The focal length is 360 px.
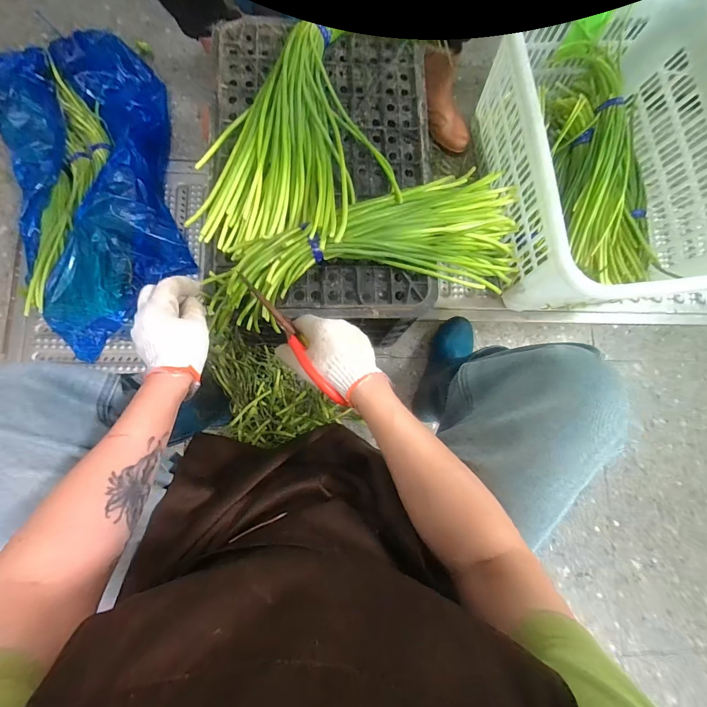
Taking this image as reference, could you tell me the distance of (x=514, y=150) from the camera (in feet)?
2.257

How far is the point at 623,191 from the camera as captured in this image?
2.404 feet

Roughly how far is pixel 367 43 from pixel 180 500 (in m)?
0.734

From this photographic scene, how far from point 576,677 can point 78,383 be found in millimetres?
471

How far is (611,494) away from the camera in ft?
2.588

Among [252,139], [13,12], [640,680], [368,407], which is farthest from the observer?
[13,12]

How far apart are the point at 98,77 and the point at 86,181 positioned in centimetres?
21.6

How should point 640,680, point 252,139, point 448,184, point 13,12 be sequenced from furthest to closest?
1. point 13,12
2. point 640,680
3. point 448,184
4. point 252,139

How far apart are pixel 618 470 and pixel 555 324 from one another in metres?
0.345

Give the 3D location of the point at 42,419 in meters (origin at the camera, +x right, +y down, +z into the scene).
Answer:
(-0.287, 0.061, 0.337)

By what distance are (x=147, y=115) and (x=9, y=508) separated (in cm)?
79.9

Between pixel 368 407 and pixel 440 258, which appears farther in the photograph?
pixel 440 258

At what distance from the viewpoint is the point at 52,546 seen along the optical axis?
0.841 ft

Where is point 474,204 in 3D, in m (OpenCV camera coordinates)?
(0.190, -0.235, 0.573)

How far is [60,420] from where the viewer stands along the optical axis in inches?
13.86

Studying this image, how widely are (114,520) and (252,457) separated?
0.188m

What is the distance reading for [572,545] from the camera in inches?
30.16

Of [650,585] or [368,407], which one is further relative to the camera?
[650,585]

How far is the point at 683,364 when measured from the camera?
857 mm

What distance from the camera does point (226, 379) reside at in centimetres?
69.9

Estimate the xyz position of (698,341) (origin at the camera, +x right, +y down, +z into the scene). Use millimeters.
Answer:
(833, -28, 879)

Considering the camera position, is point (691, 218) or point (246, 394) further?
point (691, 218)

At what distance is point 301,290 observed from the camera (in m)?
0.529
